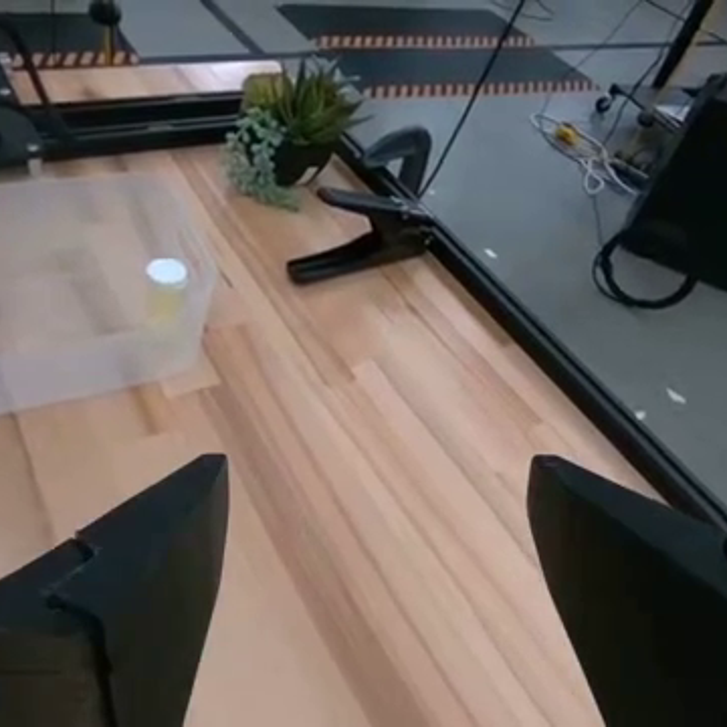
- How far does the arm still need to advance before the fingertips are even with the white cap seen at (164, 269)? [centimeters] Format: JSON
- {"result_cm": 34.2}
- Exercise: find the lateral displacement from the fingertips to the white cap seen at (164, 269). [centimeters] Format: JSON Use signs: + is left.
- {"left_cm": 12.0}
